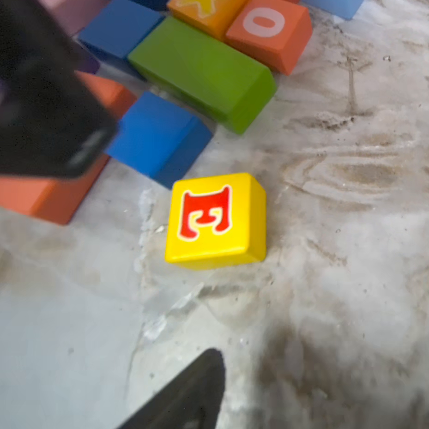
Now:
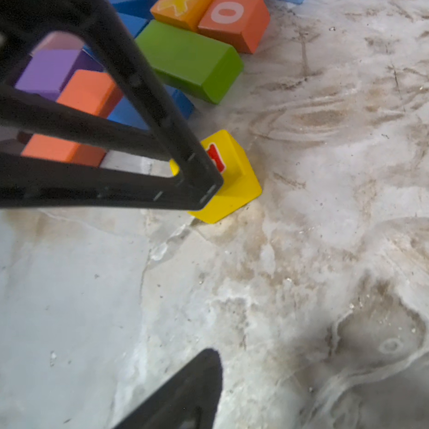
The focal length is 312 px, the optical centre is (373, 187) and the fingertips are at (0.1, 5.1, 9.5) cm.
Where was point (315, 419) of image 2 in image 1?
out of view
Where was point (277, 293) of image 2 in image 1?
[304, 407]
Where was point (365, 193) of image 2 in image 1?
[421, 284]
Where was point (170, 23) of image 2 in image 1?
[191, 25]
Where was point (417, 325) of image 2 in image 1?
out of view
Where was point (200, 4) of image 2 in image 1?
[231, 6]
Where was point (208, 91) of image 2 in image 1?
[233, 120]
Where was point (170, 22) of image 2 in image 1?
[191, 24]
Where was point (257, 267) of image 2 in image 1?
[280, 367]
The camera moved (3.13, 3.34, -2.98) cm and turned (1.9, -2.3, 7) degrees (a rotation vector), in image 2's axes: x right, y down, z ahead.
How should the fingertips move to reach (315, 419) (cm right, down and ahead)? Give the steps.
In image 1: out of view, so can't triangulate
Depth ≈ 11.7 cm
Right of the camera ≈ -2.2 cm
Down from the camera ≈ 8.2 cm
Offset = (right, down, depth) - fingertips = (-2.2, 8.2, 11.7) - (0.1, 5.1, 9.5) = (-2.3, 3.1, 2.2) cm
Between the fingers? no
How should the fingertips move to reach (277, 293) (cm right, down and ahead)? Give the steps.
In image 1: (304, 407)
Lens distortion: small
Without the rotation = (304, 407) rotated by (-1.9, 2.3, -7) degrees = (344, 428)
Shift in y = 428 - 293 = 135 px
Pixels from centre = 428 - 187 = 241 px
Depth = (focal length × move down - pixels from centre × move ahead) / shift = (312 × 3.34 - 241 × (-2.98)) / 135 = (1042.08 - (-718.18)) / 135 = 1760.26 / 135 = 13.0 cm
Right of the camera ≈ -4.0 cm
Down from the camera ≈ 4.1 cm
Offset = (right, down, depth) - fingertips = (-4.0, 4.1, 13.0) - (0.1, 5.1, 9.5) = (-4.1, -1.0, 3.5) cm
Between the fingers? no
